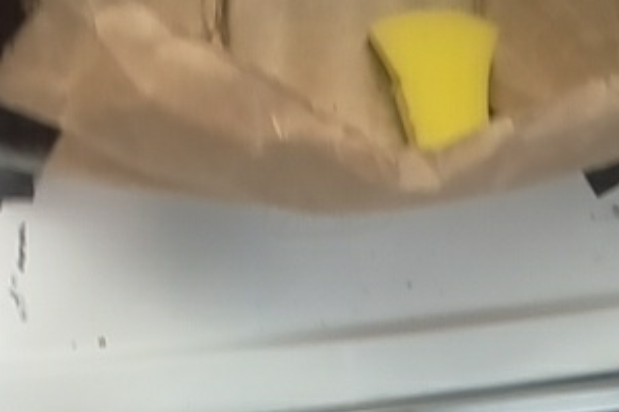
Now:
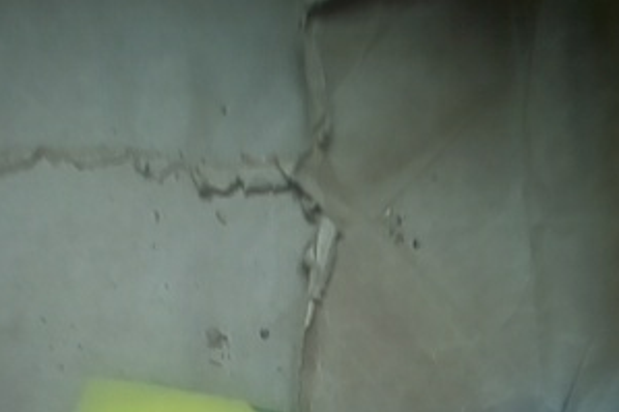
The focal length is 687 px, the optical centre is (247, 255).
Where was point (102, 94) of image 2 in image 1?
out of view
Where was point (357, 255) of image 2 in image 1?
out of view
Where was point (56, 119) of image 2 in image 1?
out of view
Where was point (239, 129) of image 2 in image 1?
out of view
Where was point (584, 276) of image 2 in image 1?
out of view
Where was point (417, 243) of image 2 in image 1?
out of view
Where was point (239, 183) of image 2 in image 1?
out of view
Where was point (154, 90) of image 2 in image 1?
out of view
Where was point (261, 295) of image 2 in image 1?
out of view
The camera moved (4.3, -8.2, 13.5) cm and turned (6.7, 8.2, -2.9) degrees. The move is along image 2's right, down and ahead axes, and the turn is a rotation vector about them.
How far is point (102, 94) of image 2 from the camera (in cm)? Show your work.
In image 1: out of view, so can't triangulate
Depth by eye ≈ 15.6 cm
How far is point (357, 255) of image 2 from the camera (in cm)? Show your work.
In image 1: out of view, so can't triangulate
Depth by eye ≈ 15.9 cm
